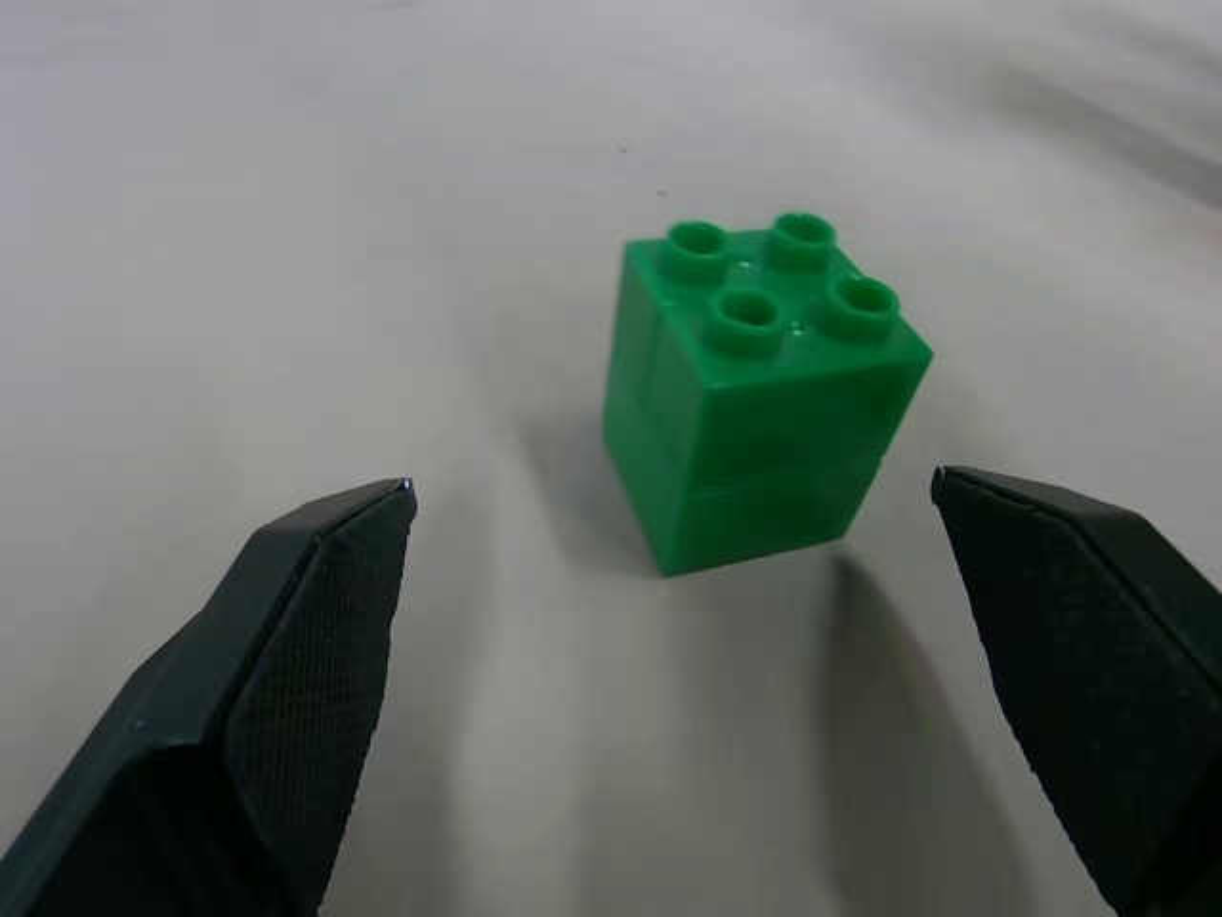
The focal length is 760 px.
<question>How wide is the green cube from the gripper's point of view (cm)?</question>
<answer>5.0</answer>
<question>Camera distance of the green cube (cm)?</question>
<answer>9.3</answer>
